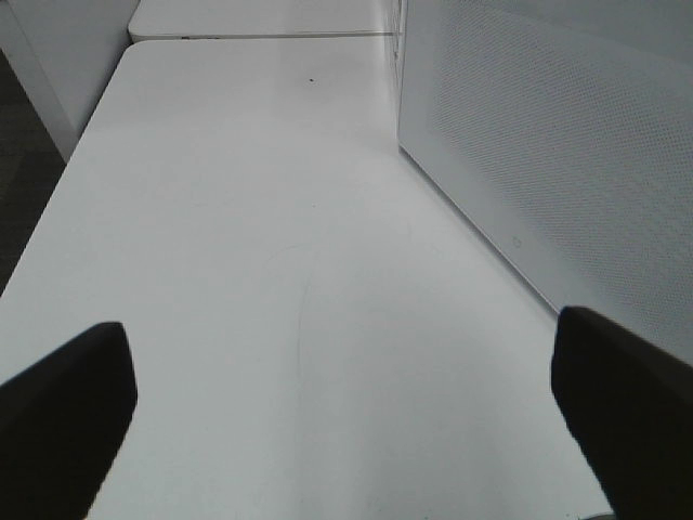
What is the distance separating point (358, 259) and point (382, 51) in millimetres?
333

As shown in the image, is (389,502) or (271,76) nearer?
(389,502)

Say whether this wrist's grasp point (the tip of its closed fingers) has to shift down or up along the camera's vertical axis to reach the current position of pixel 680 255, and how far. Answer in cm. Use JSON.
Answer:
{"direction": "up", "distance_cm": 2.2}

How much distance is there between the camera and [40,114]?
0.565 metres

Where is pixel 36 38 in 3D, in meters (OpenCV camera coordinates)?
(-0.295, -0.189, 0.516)

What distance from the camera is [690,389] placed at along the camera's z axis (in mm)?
84

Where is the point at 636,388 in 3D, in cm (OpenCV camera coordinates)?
(5.0, 2.6, 9.3)

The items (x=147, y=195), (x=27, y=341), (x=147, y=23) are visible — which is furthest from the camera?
(x=147, y=23)

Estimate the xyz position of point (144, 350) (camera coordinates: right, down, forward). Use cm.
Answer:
(-15.2, 8.7, 41.0)

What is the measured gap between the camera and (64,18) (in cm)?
56.6

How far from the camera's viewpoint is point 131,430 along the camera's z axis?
1.215 feet

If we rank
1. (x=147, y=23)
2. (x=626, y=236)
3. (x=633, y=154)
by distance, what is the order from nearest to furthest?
1. (x=633, y=154)
2. (x=626, y=236)
3. (x=147, y=23)

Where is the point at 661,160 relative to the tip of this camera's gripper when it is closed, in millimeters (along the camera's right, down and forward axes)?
(164, -71, 158)

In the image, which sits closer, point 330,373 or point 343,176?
point 330,373

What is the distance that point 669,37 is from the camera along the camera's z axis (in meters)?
0.250

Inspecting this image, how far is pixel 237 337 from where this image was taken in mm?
415

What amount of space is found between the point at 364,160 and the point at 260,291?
0.183m

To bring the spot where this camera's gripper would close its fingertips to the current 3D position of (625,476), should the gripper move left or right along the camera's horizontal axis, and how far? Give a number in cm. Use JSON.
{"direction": "right", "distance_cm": 5.1}

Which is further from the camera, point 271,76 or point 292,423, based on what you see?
point 271,76

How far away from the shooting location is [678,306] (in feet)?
0.991

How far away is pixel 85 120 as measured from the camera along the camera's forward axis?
1.998 ft

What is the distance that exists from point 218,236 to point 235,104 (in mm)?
200

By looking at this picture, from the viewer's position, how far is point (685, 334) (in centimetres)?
30.4

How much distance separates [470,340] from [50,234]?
382mm

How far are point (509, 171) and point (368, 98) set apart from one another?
261 millimetres

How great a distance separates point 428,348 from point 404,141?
0.223 m

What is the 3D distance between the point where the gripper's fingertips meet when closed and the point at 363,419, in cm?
26.7
